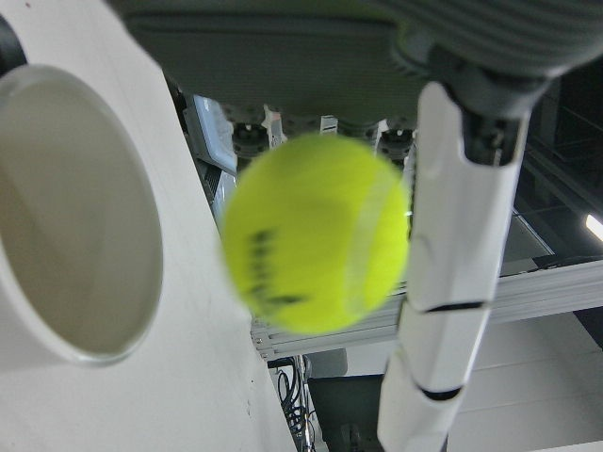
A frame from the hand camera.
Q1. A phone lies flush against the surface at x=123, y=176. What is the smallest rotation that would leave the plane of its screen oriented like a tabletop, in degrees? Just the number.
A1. 79

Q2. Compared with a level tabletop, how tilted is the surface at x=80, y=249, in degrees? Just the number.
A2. 83

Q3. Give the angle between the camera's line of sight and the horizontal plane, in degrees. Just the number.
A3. 6

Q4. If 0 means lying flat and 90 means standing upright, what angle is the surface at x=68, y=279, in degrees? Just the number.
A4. 74

